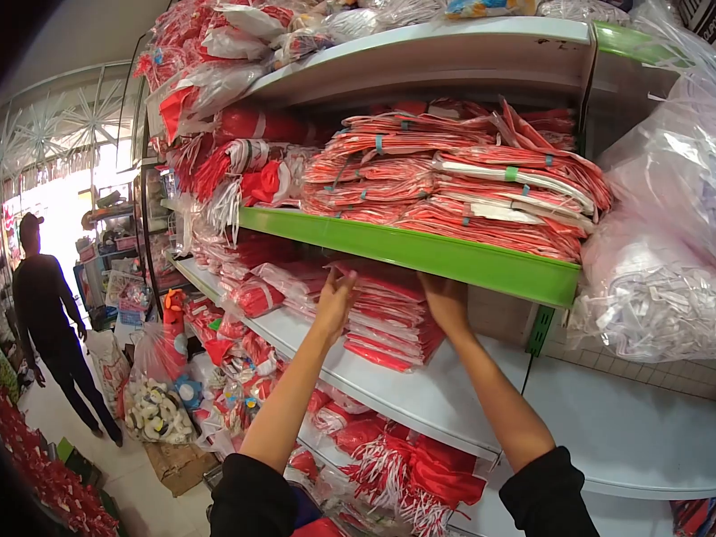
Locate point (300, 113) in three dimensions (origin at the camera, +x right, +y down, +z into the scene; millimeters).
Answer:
(-163, -410, 641)

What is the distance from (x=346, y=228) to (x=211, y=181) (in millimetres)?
353

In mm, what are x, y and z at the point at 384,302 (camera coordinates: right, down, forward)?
(53, 68, 544)

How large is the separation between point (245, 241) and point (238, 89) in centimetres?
47.6

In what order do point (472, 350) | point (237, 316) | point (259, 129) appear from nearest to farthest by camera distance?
point (472, 350)
point (259, 129)
point (237, 316)

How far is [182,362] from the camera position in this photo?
1324 mm

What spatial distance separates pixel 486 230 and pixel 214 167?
55.6 centimetres

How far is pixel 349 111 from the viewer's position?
0.754 m

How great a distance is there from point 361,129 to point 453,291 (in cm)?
28.5

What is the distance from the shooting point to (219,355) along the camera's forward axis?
3.523 ft

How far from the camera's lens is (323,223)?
1.343 ft

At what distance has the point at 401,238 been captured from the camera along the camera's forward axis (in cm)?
32.6

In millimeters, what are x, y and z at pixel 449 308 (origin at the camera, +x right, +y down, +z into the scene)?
(132, 58, 380)

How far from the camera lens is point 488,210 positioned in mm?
301

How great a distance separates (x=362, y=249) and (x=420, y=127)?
0.193 metres

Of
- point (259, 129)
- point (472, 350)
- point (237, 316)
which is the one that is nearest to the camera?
point (472, 350)

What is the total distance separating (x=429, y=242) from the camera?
0.305m

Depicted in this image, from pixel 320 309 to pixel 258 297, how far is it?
32.9cm

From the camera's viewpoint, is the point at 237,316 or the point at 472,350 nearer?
the point at 472,350

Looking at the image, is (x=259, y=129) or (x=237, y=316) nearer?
(x=259, y=129)

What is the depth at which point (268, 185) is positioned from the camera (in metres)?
0.556

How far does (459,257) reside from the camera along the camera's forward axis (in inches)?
11.22
